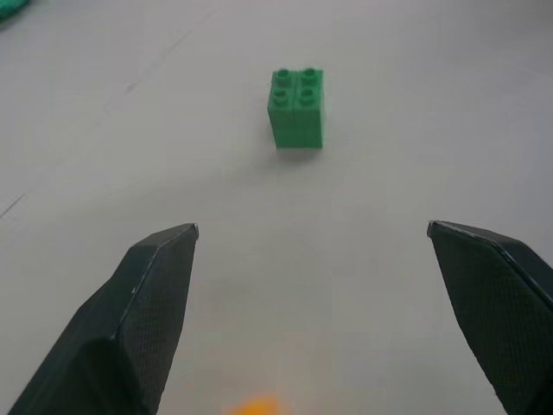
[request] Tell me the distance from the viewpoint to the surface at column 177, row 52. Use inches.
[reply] Its depth is about 13.3 in.
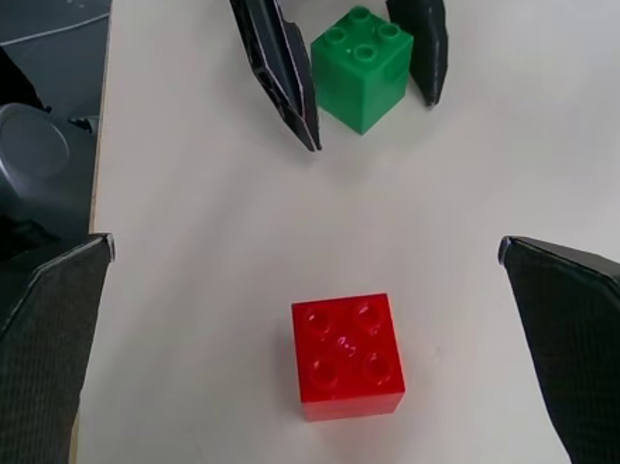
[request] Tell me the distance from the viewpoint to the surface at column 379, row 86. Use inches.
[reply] Its depth is about 8.9 in.
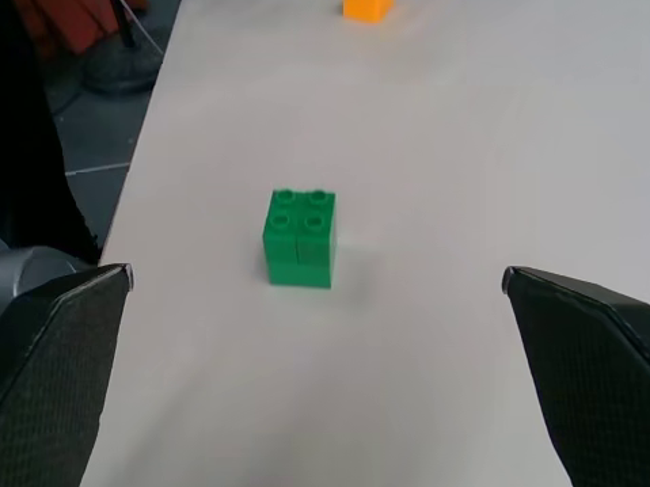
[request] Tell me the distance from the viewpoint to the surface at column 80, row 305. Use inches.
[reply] Its depth is about 3.0 in.
